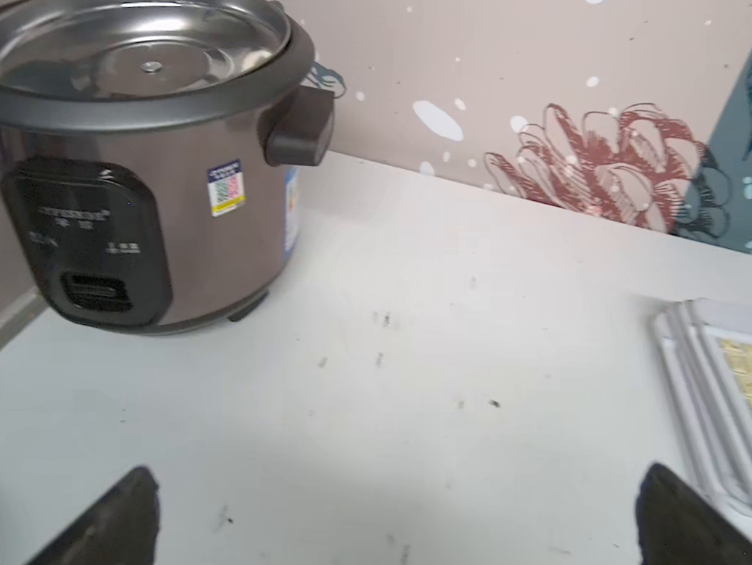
| end effector tip to the cooker at [132, 154] distance (millimeters) | 195 |
